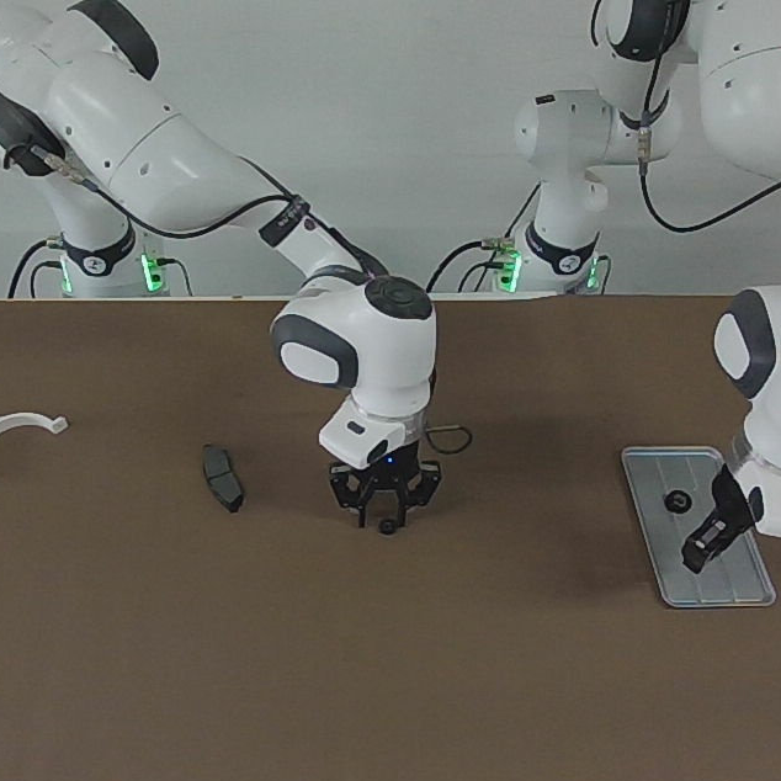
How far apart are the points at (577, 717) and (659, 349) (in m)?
0.61
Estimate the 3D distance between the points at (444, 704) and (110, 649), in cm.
39.5
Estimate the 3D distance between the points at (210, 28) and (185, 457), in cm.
94.9
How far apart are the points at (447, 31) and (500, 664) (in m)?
1.26
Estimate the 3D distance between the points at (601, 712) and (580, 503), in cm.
28.0
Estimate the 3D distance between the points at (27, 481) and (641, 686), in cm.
82.0
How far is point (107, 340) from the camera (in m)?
1.18
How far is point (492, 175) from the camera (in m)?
1.81
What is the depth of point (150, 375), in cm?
114.2
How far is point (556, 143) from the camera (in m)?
1.13
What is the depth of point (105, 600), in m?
0.93
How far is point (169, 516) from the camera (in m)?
1.00
